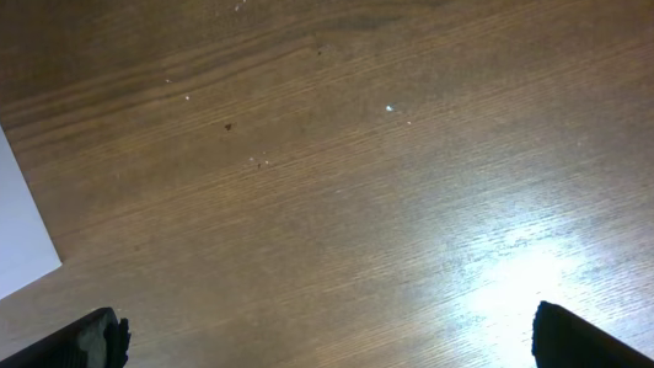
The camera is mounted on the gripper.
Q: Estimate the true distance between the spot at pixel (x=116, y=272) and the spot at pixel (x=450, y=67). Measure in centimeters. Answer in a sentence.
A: The distance of the spot at pixel (x=116, y=272) from the spot at pixel (x=450, y=67) is about 30.4 cm.
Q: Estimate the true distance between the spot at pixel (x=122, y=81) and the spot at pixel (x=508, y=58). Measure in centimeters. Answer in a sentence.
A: The distance of the spot at pixel (x=122, y=81) from the spot at pixel (x=508, y=58) is about 29.1 cm.
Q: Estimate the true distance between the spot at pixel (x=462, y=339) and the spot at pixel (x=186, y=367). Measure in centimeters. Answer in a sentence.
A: The distance of the spot at pixel (x=462, y=339) from the spot at pixel (x=186, y=367) is about 22.9 cm.
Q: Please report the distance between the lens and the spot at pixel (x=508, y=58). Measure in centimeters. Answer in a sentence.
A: The spot at pixel (x=508, y=58) is at a depth of 30.7 cm.
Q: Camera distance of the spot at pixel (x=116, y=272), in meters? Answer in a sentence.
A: The distance between the lens and the spot at pixel (x=116, y=272) is 0.307 m.
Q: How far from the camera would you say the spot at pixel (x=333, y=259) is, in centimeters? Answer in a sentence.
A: The z-distance from the camera to the spot at pixel (x=333, y=259) is 31.8 cm.
